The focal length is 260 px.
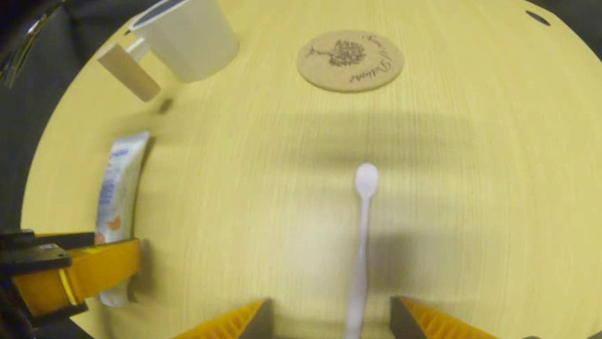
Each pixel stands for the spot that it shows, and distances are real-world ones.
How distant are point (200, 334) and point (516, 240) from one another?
20.3 centimetres

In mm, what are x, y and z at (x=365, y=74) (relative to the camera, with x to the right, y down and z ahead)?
(52, -94, 202)

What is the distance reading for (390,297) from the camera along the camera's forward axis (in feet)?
0.431

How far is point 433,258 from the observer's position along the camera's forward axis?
5.31 inches

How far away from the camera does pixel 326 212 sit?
6.41 inches

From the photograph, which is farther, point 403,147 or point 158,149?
point 158,149

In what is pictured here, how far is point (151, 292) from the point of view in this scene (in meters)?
0.169

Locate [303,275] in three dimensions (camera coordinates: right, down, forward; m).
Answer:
(0.001, 0.075, 0.150)

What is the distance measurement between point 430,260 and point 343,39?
23.7cm

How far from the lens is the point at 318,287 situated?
5.68 inches

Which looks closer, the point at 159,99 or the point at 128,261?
the point at 128,261

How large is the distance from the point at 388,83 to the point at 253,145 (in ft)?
0.399

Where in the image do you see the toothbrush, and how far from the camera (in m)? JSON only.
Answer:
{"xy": [357, 280], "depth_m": 0.137}

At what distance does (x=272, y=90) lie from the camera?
21.7 cm

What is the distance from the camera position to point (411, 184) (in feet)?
0.516

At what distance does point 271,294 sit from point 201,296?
0.188 ft

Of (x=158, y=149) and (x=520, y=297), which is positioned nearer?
(x=520, y=297)

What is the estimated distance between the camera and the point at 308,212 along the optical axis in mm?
165
